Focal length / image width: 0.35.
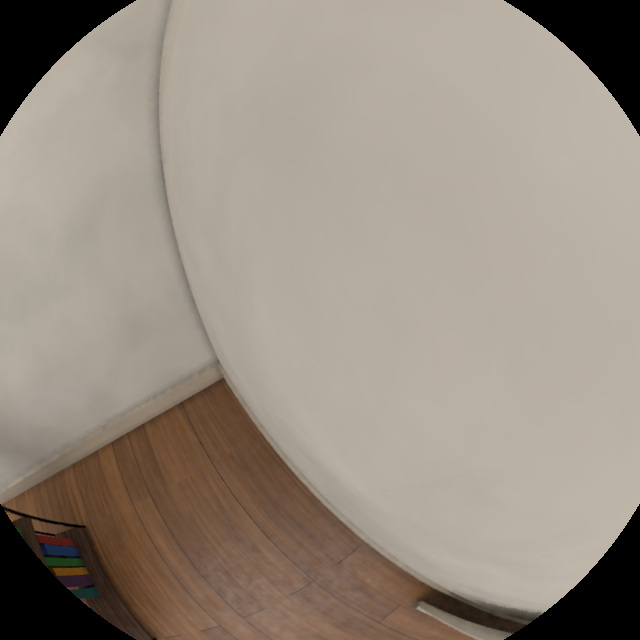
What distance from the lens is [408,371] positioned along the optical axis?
0.087 metres

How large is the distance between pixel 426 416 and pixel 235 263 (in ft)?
0.633

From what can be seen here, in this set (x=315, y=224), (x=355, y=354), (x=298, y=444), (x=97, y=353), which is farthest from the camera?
(x=97, y=353)

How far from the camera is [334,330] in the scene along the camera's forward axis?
117 millimetres

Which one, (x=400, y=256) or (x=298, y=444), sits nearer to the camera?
(x=400, y=256)

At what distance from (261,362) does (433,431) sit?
232 millimetres

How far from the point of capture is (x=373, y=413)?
0.404ft

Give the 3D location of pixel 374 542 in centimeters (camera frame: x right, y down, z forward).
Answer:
(20.1, 82.2, 50.8)

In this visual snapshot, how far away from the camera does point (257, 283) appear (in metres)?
0.171

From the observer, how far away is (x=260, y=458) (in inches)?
32.51

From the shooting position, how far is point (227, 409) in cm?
96.9

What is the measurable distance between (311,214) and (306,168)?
2.1cm

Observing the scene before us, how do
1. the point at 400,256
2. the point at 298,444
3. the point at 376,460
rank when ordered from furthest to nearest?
the point at 298,444 > the point at 376,460 > the point at 400,256

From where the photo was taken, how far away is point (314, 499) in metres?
0.718

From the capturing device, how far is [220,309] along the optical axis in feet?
1.168

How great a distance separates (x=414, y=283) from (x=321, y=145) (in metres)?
0.063

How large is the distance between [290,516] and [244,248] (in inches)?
39.09

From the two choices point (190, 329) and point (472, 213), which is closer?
point (472, 213)

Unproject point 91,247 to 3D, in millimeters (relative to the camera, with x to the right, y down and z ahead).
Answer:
(-646, -205, 364)

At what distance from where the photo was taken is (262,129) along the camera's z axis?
8.4 centimetres

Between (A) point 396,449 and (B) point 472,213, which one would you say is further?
(A) point 396,449

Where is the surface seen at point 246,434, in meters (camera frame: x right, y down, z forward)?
(-0.340, 0.530, 0.896)

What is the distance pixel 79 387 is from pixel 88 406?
136 mm
